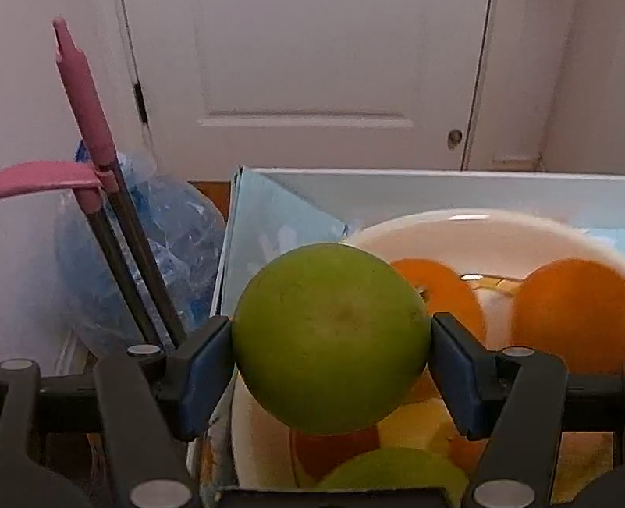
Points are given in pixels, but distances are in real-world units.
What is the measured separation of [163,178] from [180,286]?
0.176 m

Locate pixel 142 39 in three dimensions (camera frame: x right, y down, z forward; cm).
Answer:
(-37.0, -45.3, 115.4)

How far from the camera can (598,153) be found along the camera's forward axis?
1.032 metres

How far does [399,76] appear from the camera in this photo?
3.973 ft

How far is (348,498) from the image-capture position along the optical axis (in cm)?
6.5

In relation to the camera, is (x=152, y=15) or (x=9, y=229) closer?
(x=9, y=229)

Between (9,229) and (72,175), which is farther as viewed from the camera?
(9,229)

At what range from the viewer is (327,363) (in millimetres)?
130

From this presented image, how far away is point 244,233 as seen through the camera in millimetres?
251

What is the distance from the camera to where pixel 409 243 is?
26.6cm

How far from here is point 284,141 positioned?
1367mm

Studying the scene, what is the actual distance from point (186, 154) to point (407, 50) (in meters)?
0.592

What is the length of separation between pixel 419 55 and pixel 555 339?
3.510ft

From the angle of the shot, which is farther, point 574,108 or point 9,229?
point 574,108

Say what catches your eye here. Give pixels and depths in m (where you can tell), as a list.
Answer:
- cream bowl (466,219): 0.268 m
- green apple (331,337): 0.131 m
- blue water bottle (154,234)

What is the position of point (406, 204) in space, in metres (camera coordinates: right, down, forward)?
(0.047, -0.025, 0.289)

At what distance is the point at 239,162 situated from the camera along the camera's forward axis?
1.419 meters

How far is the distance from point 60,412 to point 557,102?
133.2 cm
